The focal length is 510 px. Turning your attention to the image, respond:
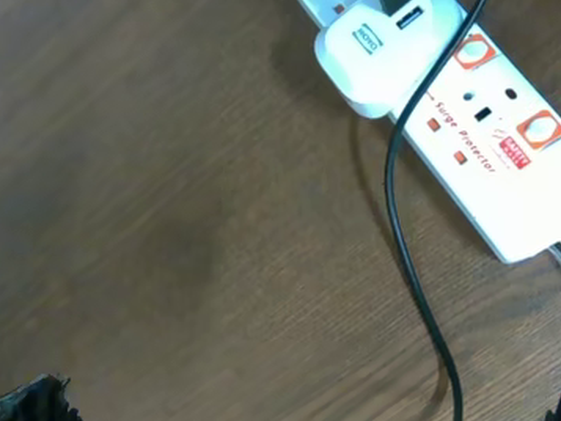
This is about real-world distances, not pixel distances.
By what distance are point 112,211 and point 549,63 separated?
0.28m

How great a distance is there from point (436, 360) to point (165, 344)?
16.2cm

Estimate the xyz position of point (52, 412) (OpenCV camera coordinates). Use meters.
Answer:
(-0.039, 0.035, 0.090)

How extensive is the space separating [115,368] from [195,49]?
21.3cm

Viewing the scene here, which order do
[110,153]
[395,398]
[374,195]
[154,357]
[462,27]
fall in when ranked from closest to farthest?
[462,27] → [395,398] → [374,195] → [154,357] → [110,153]

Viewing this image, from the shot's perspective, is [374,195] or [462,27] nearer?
[462,27]

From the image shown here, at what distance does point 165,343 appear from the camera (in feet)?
1.04

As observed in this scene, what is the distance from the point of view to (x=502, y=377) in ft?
0.84

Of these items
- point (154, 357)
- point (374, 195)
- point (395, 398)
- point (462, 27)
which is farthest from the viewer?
point (154, 357)

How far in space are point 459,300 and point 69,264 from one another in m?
0.25

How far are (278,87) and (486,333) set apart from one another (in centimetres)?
19.1

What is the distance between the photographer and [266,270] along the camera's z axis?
1.002 ft

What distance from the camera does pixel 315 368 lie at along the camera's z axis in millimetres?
287

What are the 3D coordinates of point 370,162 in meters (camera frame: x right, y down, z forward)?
(0.053, -0.028, 0.298)

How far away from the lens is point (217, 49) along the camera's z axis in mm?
342

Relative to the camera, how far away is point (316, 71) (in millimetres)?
318

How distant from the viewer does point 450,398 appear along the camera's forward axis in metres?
0.26

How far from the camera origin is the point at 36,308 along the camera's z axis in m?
0.35

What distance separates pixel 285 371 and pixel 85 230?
16.5cm

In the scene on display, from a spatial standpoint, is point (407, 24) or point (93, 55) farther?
point (93, 55)

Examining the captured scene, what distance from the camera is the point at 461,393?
0.838 ft

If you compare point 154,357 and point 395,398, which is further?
point 154,357

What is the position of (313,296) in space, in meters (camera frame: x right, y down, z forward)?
(0.020, 0.050, 0.294)
